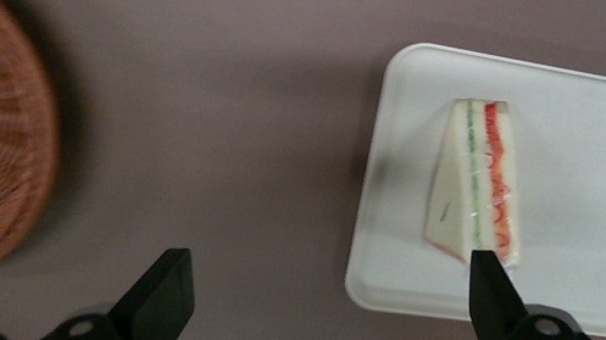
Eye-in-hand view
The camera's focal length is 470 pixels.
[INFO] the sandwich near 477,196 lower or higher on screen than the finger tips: higher
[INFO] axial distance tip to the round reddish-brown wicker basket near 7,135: 9.3 inches
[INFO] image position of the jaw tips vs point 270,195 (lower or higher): lower
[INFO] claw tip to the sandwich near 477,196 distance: 9.2 inches
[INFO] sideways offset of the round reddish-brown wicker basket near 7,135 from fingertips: 11.6 inches to the left
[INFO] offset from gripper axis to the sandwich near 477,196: 3.9 inches to the right and 2.2 inches down
